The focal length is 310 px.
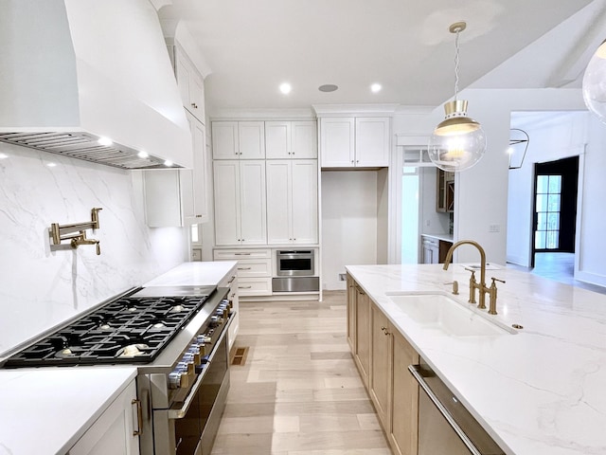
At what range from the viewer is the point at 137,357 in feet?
3.66

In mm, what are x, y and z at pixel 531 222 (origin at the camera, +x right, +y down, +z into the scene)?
(5121, -117, 6914)

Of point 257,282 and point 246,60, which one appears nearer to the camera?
point 246,60

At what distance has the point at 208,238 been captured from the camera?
174 inches

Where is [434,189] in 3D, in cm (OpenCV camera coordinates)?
(215, -63, 507)

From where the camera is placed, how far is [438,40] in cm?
261

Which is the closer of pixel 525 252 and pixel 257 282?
pixel 257 282

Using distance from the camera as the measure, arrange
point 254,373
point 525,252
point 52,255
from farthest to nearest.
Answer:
1. point 525,252
2. point 254,373
3. point 52,255

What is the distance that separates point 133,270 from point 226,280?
73 cm

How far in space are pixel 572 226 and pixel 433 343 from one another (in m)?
9.79

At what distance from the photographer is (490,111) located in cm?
462

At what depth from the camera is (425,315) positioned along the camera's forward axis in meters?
1.99

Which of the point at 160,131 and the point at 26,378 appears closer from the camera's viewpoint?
the point at 26,378

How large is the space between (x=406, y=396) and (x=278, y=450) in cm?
92

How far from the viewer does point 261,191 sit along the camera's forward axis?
4.49 m

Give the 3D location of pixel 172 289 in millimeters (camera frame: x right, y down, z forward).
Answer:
(-882, 420, 2092)

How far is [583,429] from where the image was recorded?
0.75m

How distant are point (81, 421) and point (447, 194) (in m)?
5.19

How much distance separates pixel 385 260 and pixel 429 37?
9.74ft

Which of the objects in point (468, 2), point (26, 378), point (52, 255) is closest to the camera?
point (26, 378)

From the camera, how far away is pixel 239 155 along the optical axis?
4.44 metres

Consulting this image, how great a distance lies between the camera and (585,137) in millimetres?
5551

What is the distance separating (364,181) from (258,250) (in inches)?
80.4
